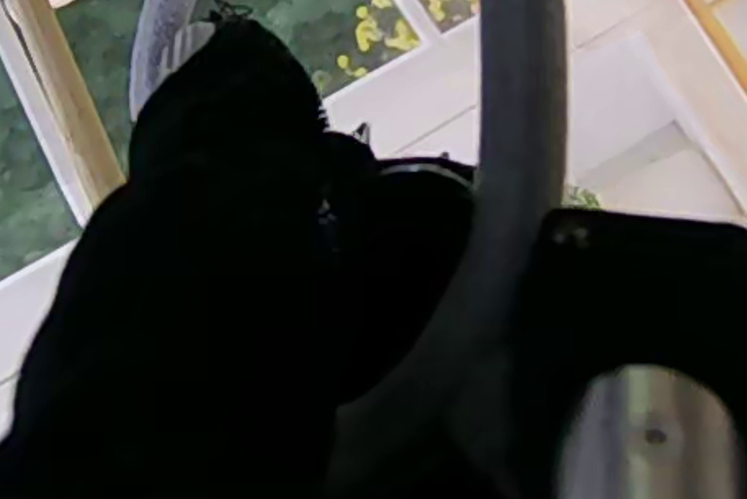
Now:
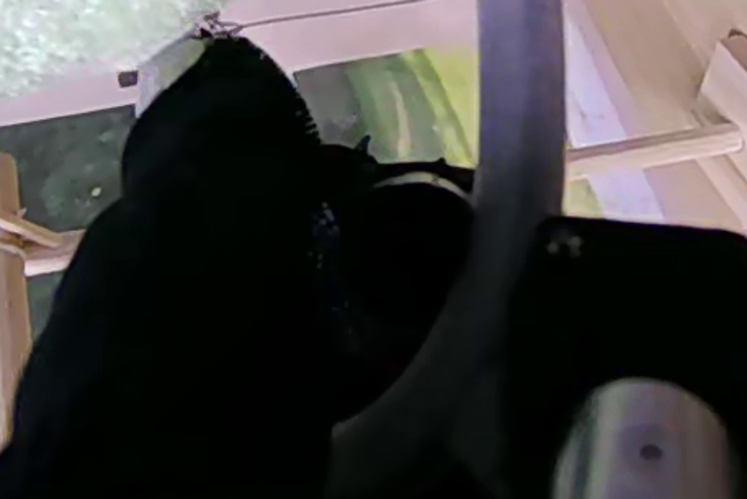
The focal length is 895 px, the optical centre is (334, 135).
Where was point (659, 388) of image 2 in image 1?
on the gripper
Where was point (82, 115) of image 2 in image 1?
out of view
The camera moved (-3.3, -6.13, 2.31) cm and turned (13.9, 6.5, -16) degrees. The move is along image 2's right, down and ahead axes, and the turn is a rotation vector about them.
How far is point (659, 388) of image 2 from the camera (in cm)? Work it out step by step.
Same point in image 1: it moves with the camera, so can't triangulate
Depth by eye ≈ 8.5 cm
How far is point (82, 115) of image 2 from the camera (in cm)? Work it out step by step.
Same point in image 1: out of view, so can't triangulate
Depth by eye ≈ 56.8 cm
